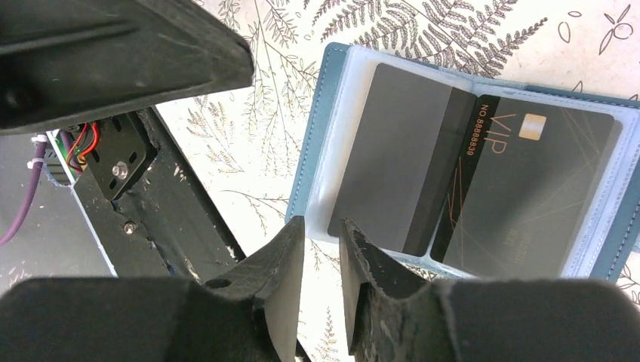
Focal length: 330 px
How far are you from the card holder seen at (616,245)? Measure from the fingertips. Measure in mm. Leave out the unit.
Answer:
128
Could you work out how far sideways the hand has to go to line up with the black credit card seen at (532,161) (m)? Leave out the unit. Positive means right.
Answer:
+0.094
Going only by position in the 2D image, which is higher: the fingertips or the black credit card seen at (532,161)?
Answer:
the black credit card seen at (532,161)
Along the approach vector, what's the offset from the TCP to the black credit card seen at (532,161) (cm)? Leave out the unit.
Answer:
1.9
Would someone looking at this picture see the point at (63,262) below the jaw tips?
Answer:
yes
